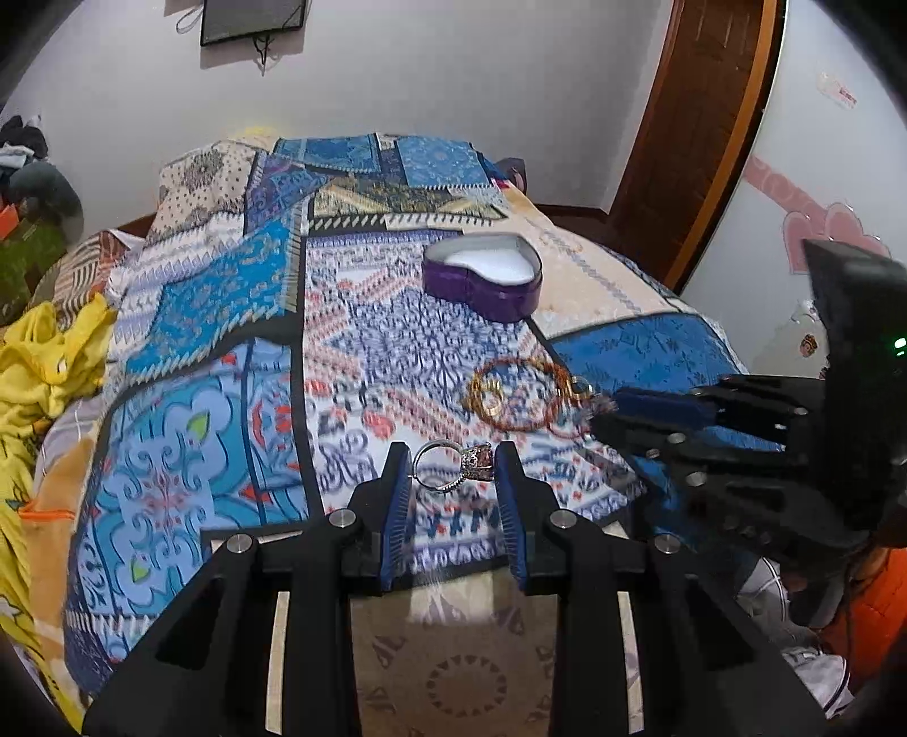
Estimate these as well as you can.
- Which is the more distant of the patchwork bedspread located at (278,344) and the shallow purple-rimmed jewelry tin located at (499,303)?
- The shallow purple-rimmed jewelry tin is the farther one.
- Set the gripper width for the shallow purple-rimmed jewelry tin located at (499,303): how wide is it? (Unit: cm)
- That'd be about 9.4 cm.
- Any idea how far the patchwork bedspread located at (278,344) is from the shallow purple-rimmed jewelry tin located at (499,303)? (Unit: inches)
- Around 6.1 in, point to point.
